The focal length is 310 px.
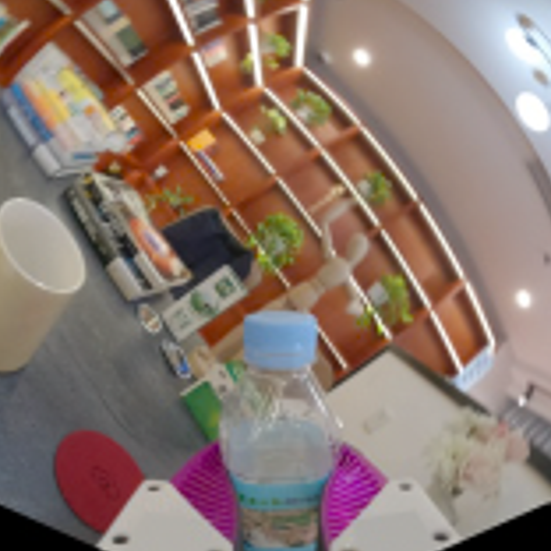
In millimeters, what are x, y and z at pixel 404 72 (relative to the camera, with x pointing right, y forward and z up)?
(965, 1797, 1590)

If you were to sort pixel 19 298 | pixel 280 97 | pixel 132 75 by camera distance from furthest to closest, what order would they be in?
pixel 280 97 > pixel 132 75 > pixel 19 298

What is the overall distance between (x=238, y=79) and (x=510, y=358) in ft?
13.136

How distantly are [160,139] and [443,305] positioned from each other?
116.39 inches

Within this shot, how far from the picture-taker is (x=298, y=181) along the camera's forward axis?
99.43 inches

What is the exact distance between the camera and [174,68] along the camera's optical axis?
176.4cm

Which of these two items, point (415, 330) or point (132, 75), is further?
point (415, 330)

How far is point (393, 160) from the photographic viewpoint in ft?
8.156

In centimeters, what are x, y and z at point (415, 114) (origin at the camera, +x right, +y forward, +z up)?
(111.1, 205.5, 133.7)

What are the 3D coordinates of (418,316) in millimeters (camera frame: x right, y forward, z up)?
(1277, 2532, -334)

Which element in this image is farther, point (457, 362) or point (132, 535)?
point (457, 362)

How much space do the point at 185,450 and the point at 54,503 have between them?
188 millimetres

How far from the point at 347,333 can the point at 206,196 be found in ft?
5.472

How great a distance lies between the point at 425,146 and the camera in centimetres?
221.3

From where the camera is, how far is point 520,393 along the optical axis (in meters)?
2.575

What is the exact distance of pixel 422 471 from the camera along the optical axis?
1.898 ft

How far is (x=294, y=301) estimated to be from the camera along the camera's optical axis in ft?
1.475

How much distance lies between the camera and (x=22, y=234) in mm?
158

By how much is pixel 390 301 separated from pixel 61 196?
2.446m

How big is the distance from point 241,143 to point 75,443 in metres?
2.675

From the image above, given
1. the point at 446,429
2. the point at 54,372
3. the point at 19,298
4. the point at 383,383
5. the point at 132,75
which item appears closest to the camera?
the point at 19,298

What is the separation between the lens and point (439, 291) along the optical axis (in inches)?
102.82

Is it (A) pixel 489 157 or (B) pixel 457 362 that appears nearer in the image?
(A) pixel 489 157
